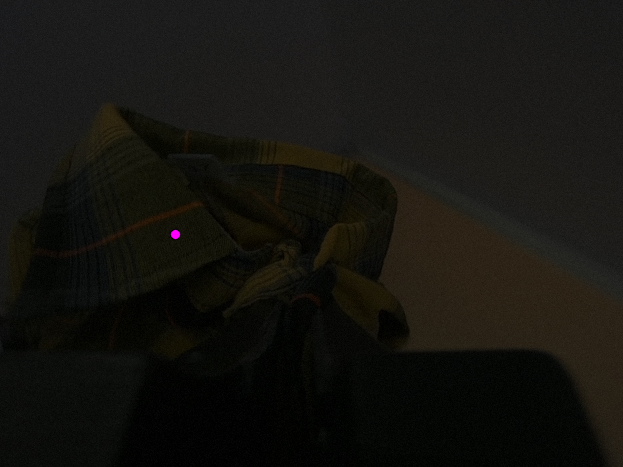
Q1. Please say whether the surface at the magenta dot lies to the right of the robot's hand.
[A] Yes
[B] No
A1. B

